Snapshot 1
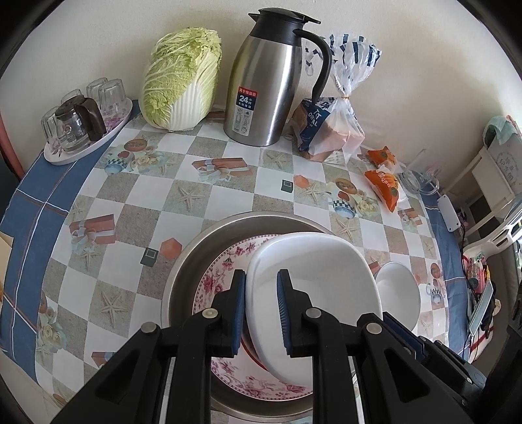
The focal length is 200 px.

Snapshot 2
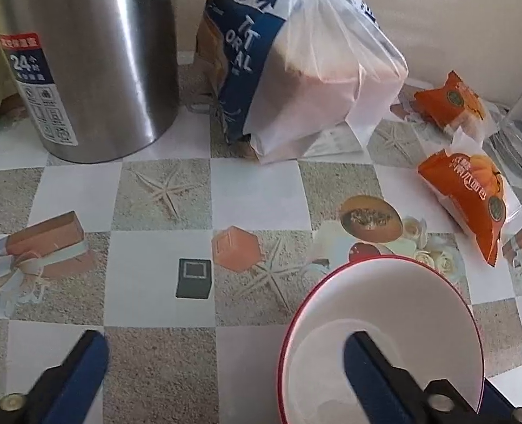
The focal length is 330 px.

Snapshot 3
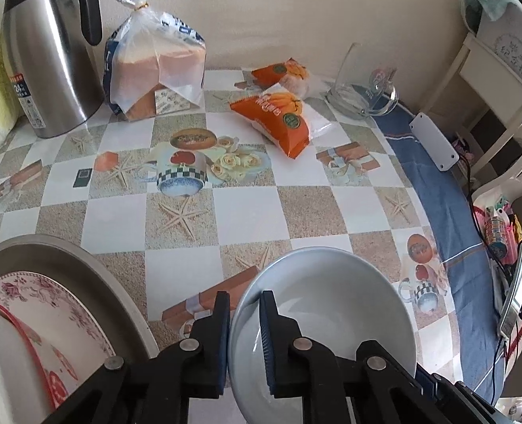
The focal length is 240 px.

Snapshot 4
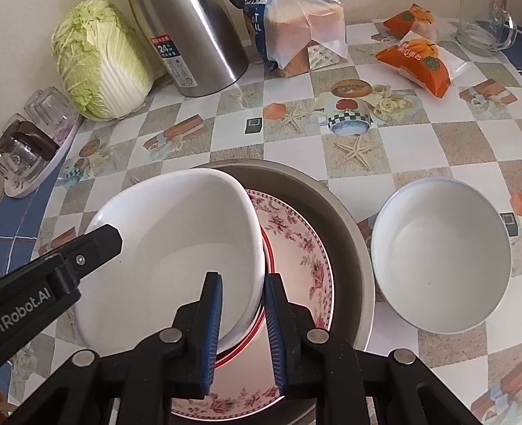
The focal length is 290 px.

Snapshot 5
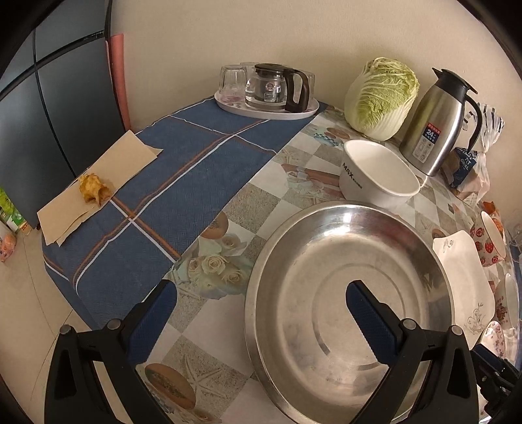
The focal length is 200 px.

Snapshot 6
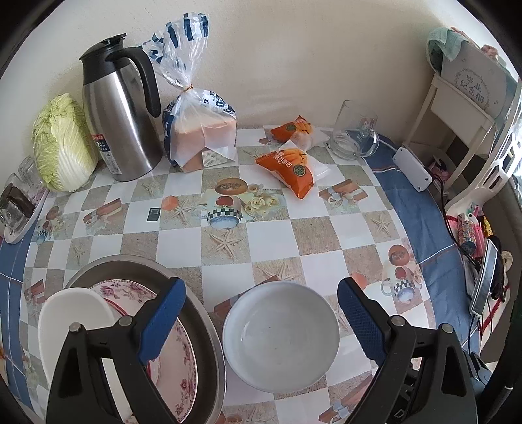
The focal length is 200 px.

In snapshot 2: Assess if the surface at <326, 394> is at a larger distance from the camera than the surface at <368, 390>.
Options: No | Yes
Yes
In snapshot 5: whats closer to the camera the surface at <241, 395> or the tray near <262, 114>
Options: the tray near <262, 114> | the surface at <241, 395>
the surface at <241, 395>
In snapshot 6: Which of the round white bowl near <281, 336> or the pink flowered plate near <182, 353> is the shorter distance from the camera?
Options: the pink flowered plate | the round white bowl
the pink flowered plate
